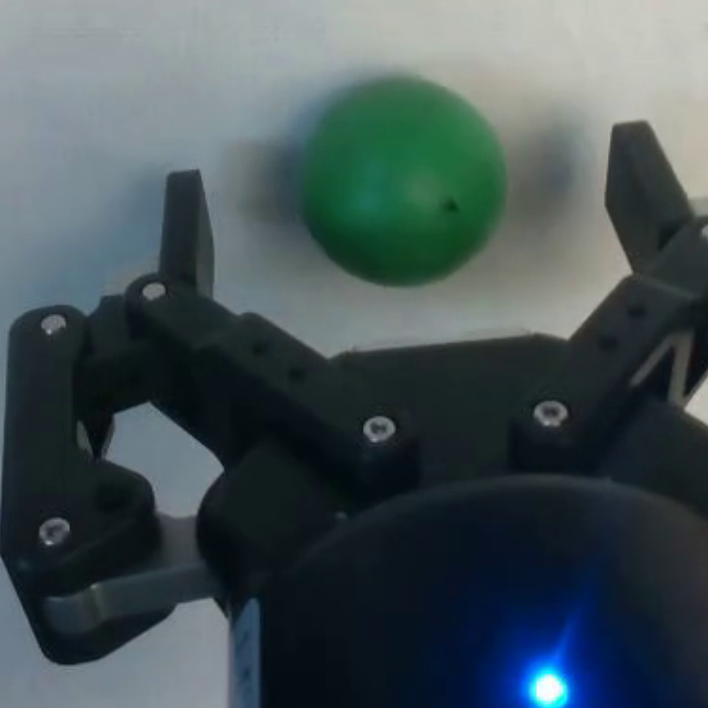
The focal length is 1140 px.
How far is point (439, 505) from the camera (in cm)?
12.0
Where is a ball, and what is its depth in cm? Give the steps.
Location: (400, 181)
Edges: (336, 263), (466, 100)
Apparent span = sqrt((466 - 336)^2 + (263 - 100)^2) = 208 px
Actual span ≈ 4.2 cm
Depth = focal length * actual span / apparent span = 1140 * 4.2 / 208 = 23.0 cm
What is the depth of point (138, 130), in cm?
26.1
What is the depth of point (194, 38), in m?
0.249
